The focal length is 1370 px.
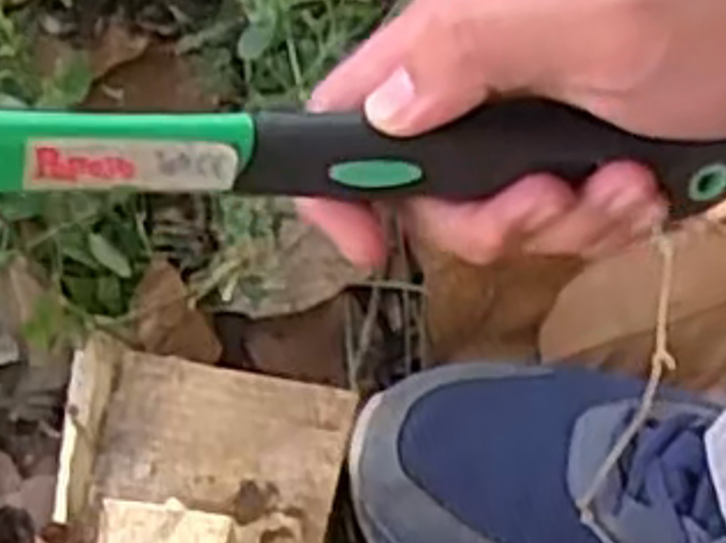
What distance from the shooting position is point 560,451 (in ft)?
1.592

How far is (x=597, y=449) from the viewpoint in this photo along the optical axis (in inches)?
19.01

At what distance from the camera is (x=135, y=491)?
47.8cm

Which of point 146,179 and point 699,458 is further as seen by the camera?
point 699,458

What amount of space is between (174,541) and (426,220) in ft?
0.504

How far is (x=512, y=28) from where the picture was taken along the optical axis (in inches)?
12.29

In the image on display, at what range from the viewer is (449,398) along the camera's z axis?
1.616ft

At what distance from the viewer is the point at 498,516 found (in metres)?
0.467

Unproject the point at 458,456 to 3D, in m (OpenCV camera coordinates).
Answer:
(0.033, 0.064, 0.480)

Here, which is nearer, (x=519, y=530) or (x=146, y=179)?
(x=146, y=179)

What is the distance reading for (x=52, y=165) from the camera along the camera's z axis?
0.303 metres

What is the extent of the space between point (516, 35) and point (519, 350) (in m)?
0.265

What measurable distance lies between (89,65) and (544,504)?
0.285 m

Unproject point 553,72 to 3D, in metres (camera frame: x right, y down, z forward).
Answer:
(0.043, -0.045, 0.316)

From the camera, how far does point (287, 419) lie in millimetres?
492

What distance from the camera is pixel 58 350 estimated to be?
51.4 cm

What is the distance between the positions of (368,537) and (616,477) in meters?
0.087

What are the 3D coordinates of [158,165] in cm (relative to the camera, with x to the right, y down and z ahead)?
(-4.7, -2.5, 31.3)

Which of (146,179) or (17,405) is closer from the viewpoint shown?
(146,179)

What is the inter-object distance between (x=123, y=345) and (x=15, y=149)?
21.9 centimetres

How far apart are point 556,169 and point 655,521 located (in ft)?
0.512
